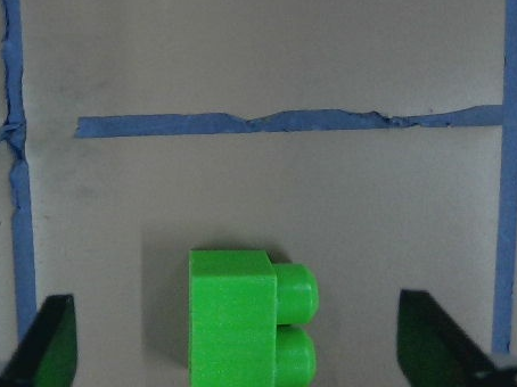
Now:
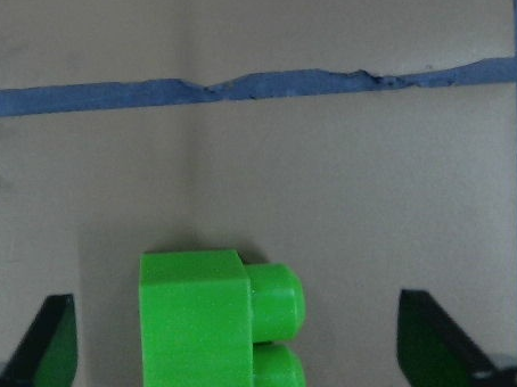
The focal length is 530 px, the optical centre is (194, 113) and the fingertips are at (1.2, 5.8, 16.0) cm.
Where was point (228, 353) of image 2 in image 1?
[256, 332]
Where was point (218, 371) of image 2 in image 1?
[248, 345]
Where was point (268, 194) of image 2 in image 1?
[293, 207]
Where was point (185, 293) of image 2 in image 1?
[223, 283]
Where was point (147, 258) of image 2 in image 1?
[194, 254]
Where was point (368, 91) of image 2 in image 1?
[378, 128]
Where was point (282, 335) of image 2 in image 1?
[300, 320]
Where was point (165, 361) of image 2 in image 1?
[208, 334]
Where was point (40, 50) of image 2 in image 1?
[119, 87]
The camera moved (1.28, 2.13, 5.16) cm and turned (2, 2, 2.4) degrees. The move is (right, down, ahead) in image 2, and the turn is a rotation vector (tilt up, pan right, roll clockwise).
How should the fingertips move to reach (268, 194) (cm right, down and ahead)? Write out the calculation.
In image 1: (293, 207)
Lens distortion: small
With the camera's turn undone = (293, 207) rotated by (-2, -2, -2.4) degrees = (279, 222)
Disparity in y = 222 - 194 = 28 px
Pixels from centre = 222 - 113 = 109 px
Depth = (focal length * move down - pixels from centre * move ahead) / disparity = (530 * 2.13 - 109 * 5.16) / 28 = (1128.9 - 562.44) / 28 = 566.46 / 28 = 20.2 cm
Right of the camera = (x - centre x) * depth / focal length = (268 - 194) * 20.2 / 530 = 2.8 cm
Down from the camera = (y - centre y) * depth / focal length = (194 - 113) * 20.2 / 530 = 3.1 cm
From the fingertips = (right, down, depth) - fingertips = (2.8, 3.1, 20.2) - (1.2, 5.8, 16.0) = (1.6, -2.7, 4.2) cm
Between the fingers? no
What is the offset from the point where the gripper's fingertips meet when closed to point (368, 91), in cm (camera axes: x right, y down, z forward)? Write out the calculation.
In image 1: (378, 128)
Lens distortion: small
With the camera's turn undone = (378, 128) rotated by (-2, -2, -2.4) degrees = (359, 139)
Disparity in y = 139 - 91 = 48 px
Pixels from centre = 139 - 113 = 26 px
Depth = (focal length * move down - pixels from centre * move ahead) / disparity = (530 * 2.13 - 26 * 5.16) / 48 = (1128.9 - 134.16) / 48 = 994.74 / 48 = 20.7 cm
Right of the camera = (x - centre x) * depth / focal length = (368 - 194) * 20.7 / 530 = 6.8 cm
Down from the camera = (y - centre y) * depth / focal length = (91 - 113) * 20.7 / 530 = -0.9 cm
From the fingertips = (right, down, depth) - fingertips = (6.8, -0.9, 20.7) - (1.2, 5.8, 16.0) = (5.6, -6.7, 4.7) cm
Between the fingers? no
